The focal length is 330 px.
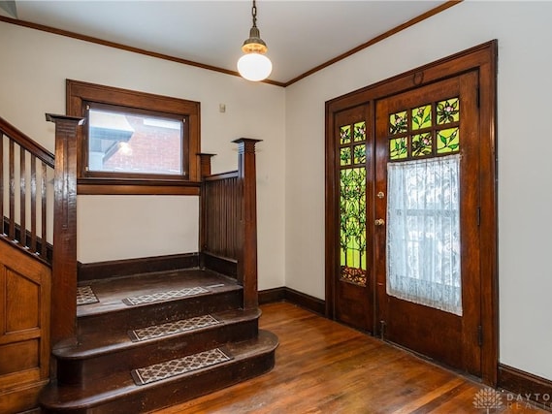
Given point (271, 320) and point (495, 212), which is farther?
point (271, 320)

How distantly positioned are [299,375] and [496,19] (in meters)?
2.89

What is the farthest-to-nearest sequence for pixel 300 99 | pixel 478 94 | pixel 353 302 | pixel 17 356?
1. pixel 300 99
2. pixel 353 302
3. pixel 478 94
4. pixel 17 356

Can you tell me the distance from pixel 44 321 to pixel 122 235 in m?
1.31

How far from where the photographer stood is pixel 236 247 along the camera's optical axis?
3029mm

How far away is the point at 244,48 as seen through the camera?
2135 millimetres

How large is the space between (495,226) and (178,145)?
304 centimetres

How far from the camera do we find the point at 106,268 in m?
3.22

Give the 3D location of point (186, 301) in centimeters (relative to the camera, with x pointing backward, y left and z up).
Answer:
(-265, 72, -76)

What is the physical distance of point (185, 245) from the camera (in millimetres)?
3683

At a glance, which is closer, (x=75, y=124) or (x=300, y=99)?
(x=75, y=124)

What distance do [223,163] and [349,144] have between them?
1.48 meters

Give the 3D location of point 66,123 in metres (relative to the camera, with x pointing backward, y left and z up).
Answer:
(-2.15, 1.39, 0.55)

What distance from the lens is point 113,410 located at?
1918 mm

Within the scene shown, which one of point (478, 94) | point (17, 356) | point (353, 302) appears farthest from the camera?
point (353, 302)

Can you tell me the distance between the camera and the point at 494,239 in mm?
2299

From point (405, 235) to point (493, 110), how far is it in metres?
1.14

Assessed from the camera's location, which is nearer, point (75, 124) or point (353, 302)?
point (75, 124)

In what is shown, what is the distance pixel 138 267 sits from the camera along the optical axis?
3384 mm

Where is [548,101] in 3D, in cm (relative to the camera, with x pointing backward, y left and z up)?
(-207, -170, 66)

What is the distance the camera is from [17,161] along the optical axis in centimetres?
276

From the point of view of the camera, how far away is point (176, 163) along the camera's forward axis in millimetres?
3622

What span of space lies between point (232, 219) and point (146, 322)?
112cm
